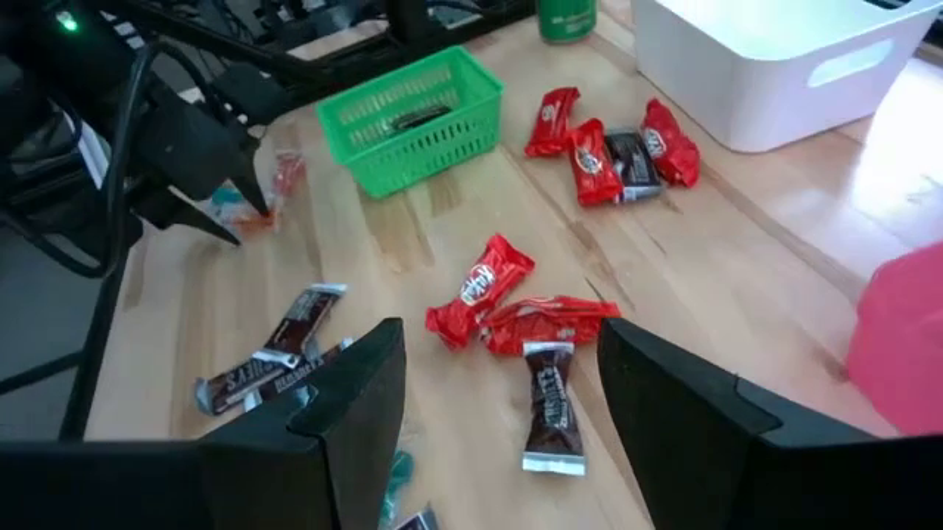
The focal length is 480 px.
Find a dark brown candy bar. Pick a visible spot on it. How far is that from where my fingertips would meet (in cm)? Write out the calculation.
Where the fingertips would meet: pixel (514, 342), depth ≈ 10.9 cm
Dark brown candy bar: pixel (554, 443), depth ≈ 24.6 cm
Ahead = object depth - fingertip depth = 24.6 - 10.9 = 13.7 cm
Right of the fingertips ≈ 3.4 cm
Down from the fingertips ≈ 7.6 cm
Total distance = √(ahead² + right² + down²) = √(13.7² + 3.4² + 7.6²) = 16.0 cm
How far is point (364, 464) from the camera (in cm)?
7.3
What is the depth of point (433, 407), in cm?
28.6
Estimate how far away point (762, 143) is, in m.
0.349
